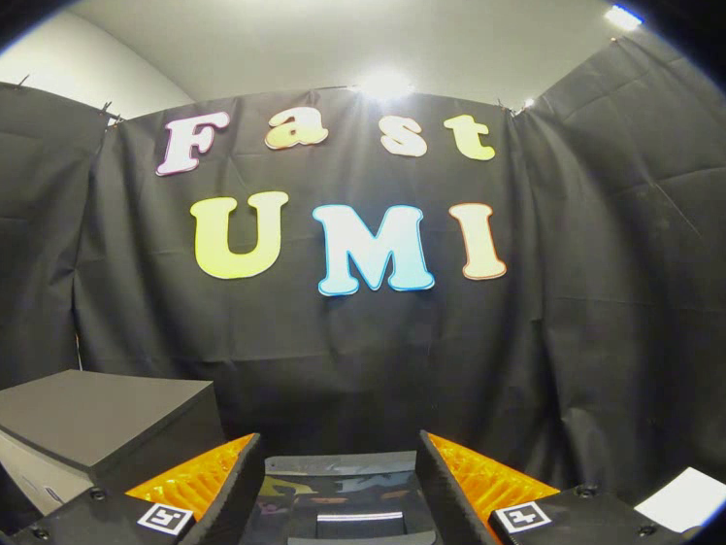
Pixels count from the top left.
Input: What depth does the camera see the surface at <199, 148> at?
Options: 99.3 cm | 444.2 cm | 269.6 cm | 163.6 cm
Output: 99.3 cm
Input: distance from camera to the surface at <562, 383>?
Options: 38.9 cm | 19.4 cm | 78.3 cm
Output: 78.3 cm
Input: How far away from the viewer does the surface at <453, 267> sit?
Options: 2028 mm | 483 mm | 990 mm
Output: 990 mm
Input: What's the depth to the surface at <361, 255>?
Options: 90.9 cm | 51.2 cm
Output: 90.9 cm
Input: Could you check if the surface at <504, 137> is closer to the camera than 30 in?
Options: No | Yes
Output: No
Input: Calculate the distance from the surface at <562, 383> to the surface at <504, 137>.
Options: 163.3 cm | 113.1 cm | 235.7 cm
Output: 113.1 cm
